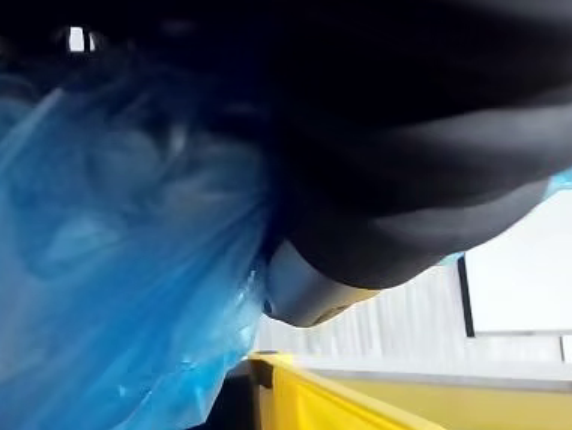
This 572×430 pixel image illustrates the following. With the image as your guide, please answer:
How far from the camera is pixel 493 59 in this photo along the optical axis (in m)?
0.060

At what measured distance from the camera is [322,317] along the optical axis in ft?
0.359

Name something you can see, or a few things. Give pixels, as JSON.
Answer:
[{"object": "blue bag", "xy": [27, 336]}]

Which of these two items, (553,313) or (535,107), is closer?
(535,107)

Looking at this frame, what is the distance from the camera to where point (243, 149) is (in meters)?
0.094

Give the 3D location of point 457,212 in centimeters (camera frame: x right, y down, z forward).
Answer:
(2.8, 0.0, 8.0)

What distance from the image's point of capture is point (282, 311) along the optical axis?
10.5 centimetres

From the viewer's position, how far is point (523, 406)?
32.7 cm

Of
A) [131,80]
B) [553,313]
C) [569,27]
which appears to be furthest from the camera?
[553,313]

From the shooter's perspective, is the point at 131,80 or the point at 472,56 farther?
the point at 131,80

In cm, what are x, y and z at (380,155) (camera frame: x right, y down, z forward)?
(1.4, -0.9, 7.2)

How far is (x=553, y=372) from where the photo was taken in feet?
1.193

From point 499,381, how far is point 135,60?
36.9cm

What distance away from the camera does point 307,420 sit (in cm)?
35.8

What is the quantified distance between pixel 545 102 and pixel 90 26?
2.92 inches

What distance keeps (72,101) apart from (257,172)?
40mm

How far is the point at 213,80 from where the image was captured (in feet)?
0.294

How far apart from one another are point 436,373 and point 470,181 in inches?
14.14
